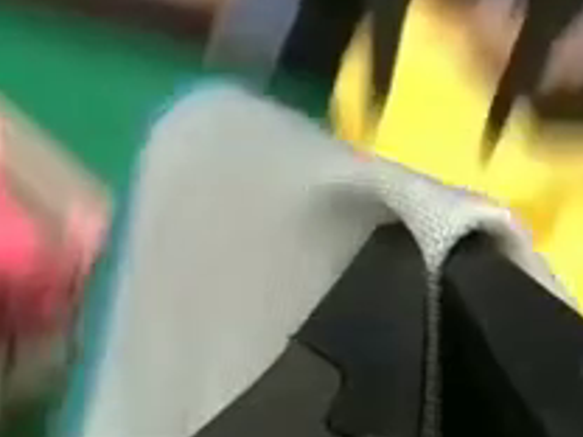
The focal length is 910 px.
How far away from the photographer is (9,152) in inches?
17.32

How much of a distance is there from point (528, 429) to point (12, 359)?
1.066 feet

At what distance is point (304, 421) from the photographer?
6.4 cm

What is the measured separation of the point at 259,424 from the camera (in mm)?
63

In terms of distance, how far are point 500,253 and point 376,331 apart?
0.026 m

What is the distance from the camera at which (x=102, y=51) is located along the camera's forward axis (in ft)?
2.044

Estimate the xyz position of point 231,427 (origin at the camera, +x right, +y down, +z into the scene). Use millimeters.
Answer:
(-4, 14, 63)

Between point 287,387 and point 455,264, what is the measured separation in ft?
0.101

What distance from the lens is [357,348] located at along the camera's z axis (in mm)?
75

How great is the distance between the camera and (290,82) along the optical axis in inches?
24.36

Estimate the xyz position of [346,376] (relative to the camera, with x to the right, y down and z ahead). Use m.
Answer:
(0.004, 0.012, 0.070)

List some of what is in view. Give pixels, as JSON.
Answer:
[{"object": "grey towel", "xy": [379, 197]}]

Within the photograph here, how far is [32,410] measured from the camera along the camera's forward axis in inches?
15.16

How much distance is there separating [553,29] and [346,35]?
1.018ft

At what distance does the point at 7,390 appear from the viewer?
37.0 cm
